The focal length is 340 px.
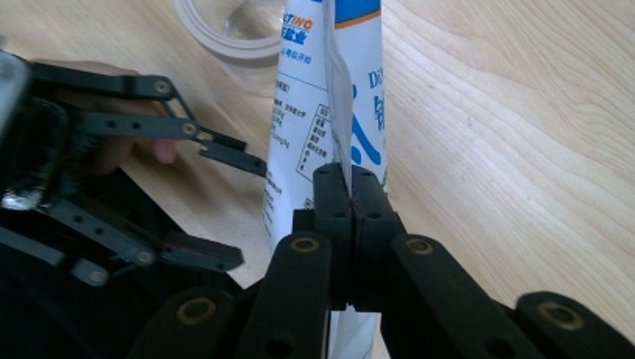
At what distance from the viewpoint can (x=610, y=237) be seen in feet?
0.868

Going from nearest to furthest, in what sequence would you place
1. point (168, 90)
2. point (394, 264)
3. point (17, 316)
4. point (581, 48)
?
point (394, 264) → point (168, 90) → point (17, 316) → point (581, 48)

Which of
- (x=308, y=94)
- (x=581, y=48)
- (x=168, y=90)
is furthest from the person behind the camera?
(x=581, y=48)

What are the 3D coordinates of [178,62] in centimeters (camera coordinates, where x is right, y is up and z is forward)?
(-10.6, 8.9, 25.6)

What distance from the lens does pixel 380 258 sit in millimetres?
80

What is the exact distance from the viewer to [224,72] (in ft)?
0.845

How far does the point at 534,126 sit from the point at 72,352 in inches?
15.16

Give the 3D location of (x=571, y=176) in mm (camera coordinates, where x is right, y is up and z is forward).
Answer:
(198, 2, 263)

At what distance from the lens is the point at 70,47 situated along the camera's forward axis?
254mm

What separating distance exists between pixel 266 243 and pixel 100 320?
0.144m

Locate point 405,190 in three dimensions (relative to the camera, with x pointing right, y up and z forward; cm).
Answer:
(6.8, -0.8, 26.1)

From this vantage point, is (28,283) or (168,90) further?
(28,283)

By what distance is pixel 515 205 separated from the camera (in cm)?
26.3

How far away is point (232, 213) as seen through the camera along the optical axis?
0.853 ft

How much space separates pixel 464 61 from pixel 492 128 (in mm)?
56

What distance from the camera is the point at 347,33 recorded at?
9.5cm

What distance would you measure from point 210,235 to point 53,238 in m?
0.115

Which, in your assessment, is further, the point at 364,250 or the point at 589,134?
the point at 589,134

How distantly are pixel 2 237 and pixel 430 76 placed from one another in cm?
26.9

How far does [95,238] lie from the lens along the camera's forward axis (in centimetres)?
15.3

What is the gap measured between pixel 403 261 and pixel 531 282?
257 mm

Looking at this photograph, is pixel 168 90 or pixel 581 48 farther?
pixel 581 48

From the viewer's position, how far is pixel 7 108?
5.03 inches
